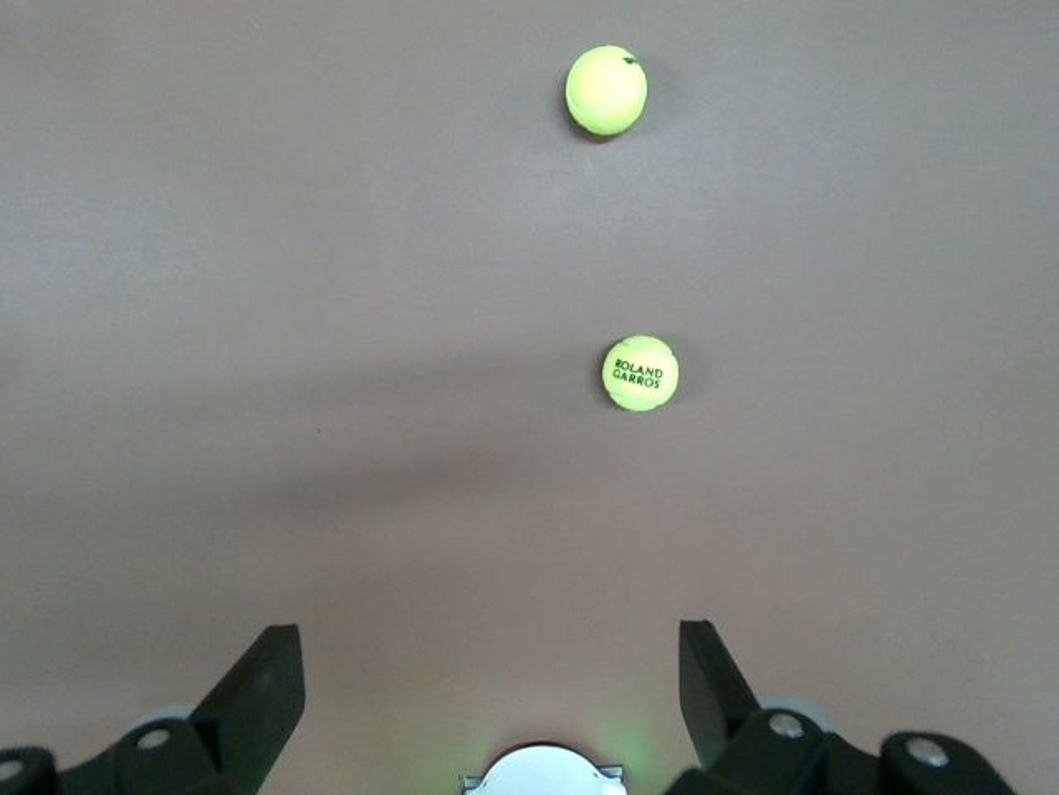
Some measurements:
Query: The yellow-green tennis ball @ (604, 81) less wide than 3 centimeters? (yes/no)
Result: No
